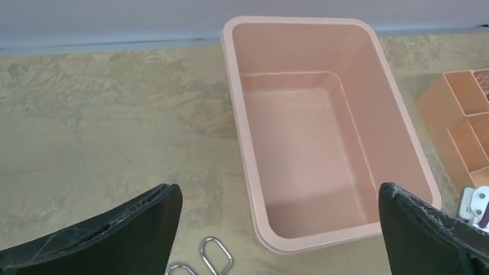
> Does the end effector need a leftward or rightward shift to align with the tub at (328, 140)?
Right
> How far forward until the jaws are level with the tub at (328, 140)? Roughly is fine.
Roughly 0.28 m
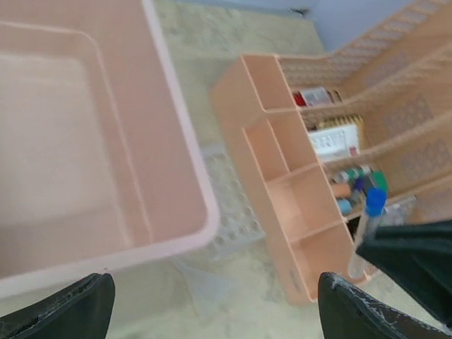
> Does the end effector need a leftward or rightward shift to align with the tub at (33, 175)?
Left
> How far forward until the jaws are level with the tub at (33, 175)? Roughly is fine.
Roughly 0.21 m
